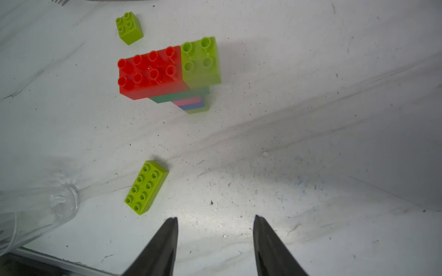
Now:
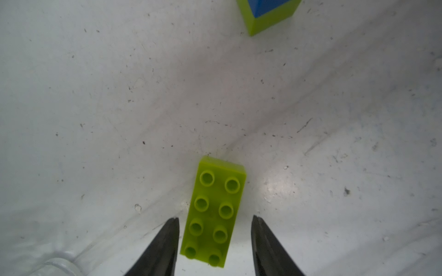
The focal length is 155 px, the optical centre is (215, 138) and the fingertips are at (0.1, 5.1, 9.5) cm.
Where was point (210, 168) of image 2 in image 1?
[148, 164]
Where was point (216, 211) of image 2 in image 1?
[143, 184]
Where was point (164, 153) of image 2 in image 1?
[136, 152]
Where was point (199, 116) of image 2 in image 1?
[157, 141]
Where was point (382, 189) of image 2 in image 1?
[227, 207]
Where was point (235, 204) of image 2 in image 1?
[152, 185]
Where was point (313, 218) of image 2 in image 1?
[193, 211]
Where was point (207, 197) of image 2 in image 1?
[143, 177]
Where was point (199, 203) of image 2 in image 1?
[138, 179]
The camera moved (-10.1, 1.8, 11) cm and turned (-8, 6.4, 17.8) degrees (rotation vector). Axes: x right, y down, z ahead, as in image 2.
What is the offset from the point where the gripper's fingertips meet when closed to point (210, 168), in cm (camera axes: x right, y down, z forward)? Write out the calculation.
Same point in image 1: (148, 164)
Lens distortion: small
With the camera's turn undone = (148, 164) rotated by (8, -6.4, -17.8) degrees = (137, 166)
Parallax in x = 137 - 210 = -73 px
Pixels from centre = 137 - 215 = -78 px
Depth = (focal length * move right - pixels from centre * move ahead) / parallax = (155 * (-10.1) - (-78) * 11) / (-73) = (-1565.5 - (-858)) / (-73) = -707.5 / (-73) = 9.7 cm
Right of the camera = (x - centre x) * depth / focal length = (210 - 215) * 9.7 / 155 = -0.3 cm
Down from the camera = (y - centre y) * depth / focal length = (168 - 138) * 9.7 / 155 = 1.9 cm
Offset = (right, down, depth) - fingertips = (-0.3, 1.9, 9.7) - (0.1, 5.1, 9.5) = (-0.4, -3.2, 0.2) cm
Is that point where the fingertips would close? no
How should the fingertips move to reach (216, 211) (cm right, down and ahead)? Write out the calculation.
Same point in image 1: (143, 184)
Lens distortion: small
With the camera's turn undone = (143, 184) rotated by (8, -6.4, -17.8) degrees = (139, 186)
Parallax in x = 139 - 216 = -77 px
Pixels from centre = 139 - 215 = -76 px
Depth = (focal length * move right - pixels from centre * move ahead) / parallax = (155 * (-10.1) - (-76) * 11) / (-77) = (-1565.5 - (-836)) / (-77) = -729.5 / (-77) = 9.5 cm
Right of the camera ≈ 0.1 cm
Down from the camera ≈ 4.2 cm
Offset = (right, down, depth) - fingertips = (0.1, 4.2, 9.5) - (0.1, 5.1, 9.5) = (0.0, -0.9, 0.0) cm
Is that point where the fingertips would close? yes
